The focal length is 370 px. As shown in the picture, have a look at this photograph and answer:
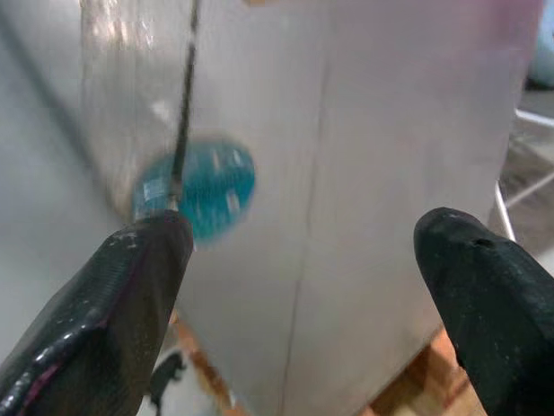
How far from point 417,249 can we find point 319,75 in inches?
6.56

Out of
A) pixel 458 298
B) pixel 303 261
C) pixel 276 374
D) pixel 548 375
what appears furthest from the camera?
pixel 276 374

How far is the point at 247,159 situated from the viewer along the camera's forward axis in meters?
0.231

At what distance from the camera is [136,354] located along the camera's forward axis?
68mm

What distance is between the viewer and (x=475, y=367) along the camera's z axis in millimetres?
75

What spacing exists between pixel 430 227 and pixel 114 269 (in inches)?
2.98

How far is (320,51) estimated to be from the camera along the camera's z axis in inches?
9.07

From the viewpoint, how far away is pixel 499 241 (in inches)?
2.96

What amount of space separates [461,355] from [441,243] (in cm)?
2.5

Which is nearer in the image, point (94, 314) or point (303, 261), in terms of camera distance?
point (94, 314)

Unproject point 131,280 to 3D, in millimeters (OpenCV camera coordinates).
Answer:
(-26, 13, 65)

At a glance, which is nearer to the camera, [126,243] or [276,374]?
[126,243]

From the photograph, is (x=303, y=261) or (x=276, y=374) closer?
(x=303, y=261)

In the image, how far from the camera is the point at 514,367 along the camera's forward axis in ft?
0.205

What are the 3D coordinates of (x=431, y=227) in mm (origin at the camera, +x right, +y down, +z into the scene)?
(41, 5, 96)

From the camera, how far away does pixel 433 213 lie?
0.100 m

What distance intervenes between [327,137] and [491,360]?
214 millimetres

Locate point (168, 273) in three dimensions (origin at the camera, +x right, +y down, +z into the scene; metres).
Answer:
(-0.024, 0.015, 0.083)

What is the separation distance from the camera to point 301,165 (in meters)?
0.263

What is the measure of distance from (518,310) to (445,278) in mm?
26

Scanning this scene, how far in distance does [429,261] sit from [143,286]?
71 millimetres

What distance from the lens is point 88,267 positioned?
67mm

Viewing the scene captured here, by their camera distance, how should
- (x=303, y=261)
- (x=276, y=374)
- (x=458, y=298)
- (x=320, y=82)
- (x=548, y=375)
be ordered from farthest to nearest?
(x=276, y=374) > (x=303, y=261) > (x=320, y=82) > (x=458, y=298) > (x=548, y=375)
